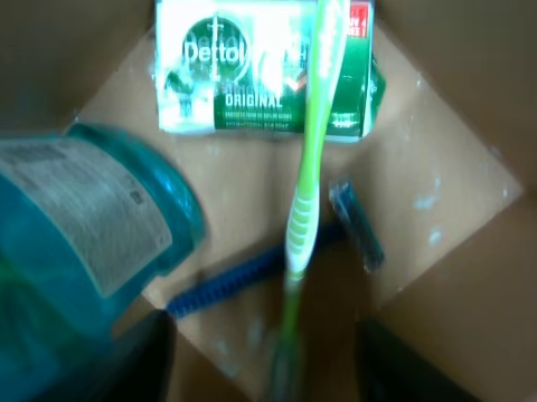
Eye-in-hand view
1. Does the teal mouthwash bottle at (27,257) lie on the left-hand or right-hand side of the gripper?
left
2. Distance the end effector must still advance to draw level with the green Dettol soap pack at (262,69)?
8.1cm
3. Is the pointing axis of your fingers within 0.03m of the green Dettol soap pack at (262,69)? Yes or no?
no
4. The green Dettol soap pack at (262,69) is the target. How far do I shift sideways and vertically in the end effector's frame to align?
0.1cm to the right, then 5.6cm up
